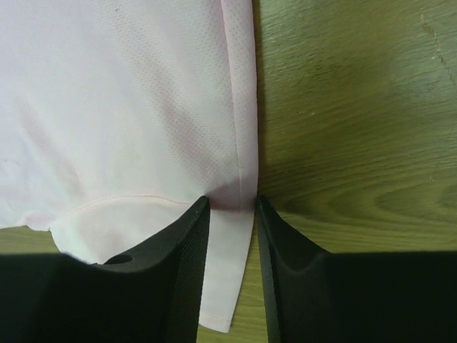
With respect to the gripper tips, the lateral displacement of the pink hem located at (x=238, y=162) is 0.4 centimetres right.
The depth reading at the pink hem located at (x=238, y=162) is 14.2 centimetres.
